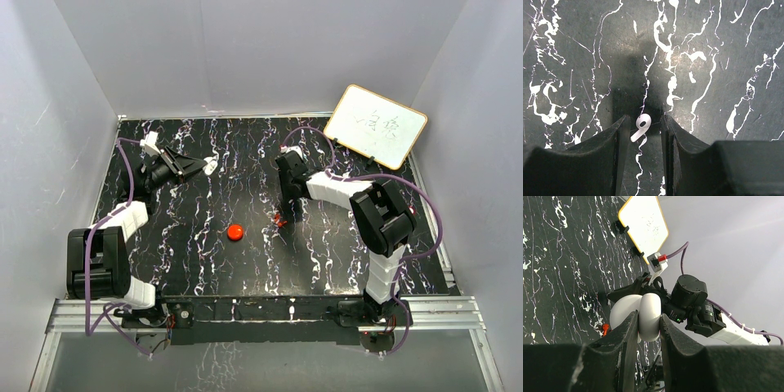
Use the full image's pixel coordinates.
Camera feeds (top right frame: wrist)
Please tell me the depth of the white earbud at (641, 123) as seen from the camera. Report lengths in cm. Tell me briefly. Relative to the camera, the white earbud at (641, 123) sits at a depth of 15.4 centimeters.
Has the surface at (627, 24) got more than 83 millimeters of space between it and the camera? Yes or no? Yes
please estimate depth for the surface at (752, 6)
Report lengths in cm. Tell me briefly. The camera is separated from the surface at (752, 6) by 14.4 centimeters.
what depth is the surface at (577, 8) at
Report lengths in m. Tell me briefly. From where the picture was taken, the surface at (577, 8) is about 0.136 meters away.
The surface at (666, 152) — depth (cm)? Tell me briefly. Measured from the camera, the surface at (666, 152) is 10.4 centimeters away.
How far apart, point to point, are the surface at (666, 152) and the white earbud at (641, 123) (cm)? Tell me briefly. The distance of the surface at (666, 152) from the white earbud at (641, 123) is about 5.5 centimeters.
